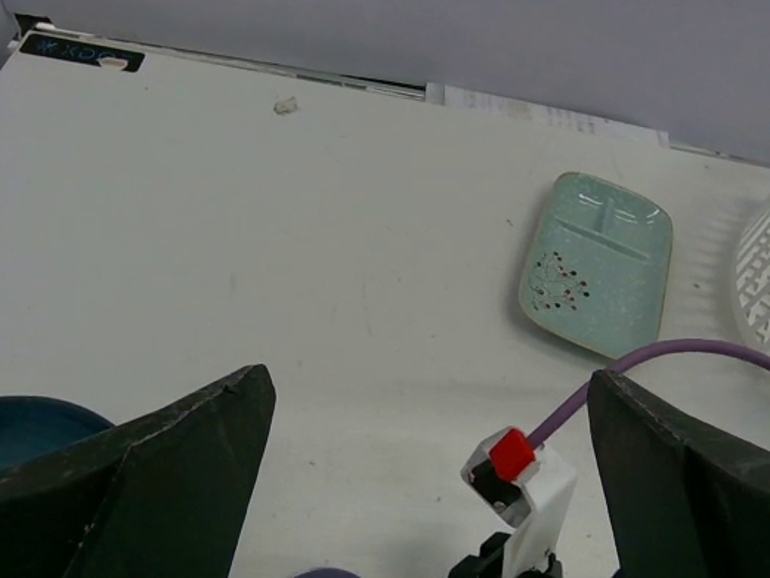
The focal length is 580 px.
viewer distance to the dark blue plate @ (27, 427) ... 364 millimeters.
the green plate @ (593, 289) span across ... 135 millimeters.
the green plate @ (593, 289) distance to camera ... 553 millimeters.
